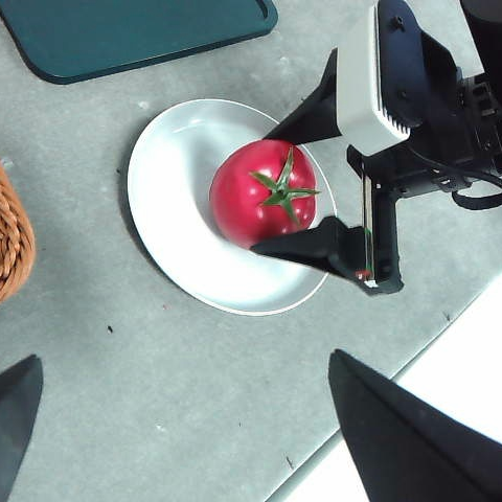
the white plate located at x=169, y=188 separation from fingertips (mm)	267
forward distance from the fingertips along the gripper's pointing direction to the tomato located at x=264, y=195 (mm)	223
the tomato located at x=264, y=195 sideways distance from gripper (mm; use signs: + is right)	+53
